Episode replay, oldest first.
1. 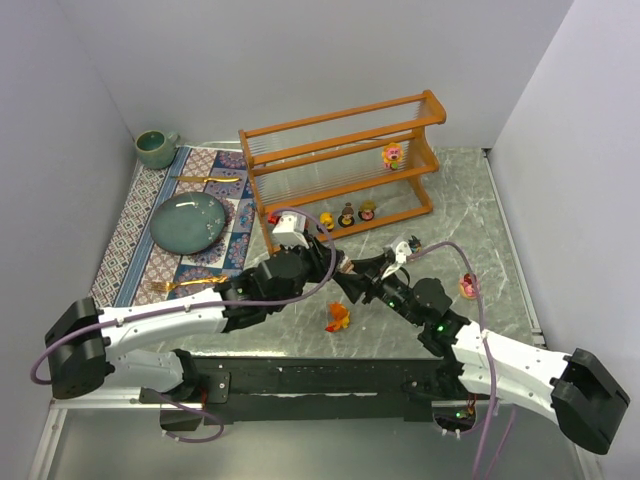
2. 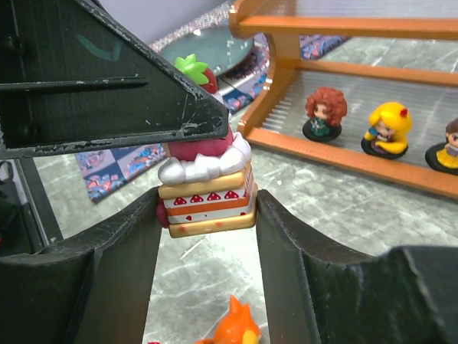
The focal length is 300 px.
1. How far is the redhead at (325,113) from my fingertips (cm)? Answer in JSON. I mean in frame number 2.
{"answer_cm": 24.0}
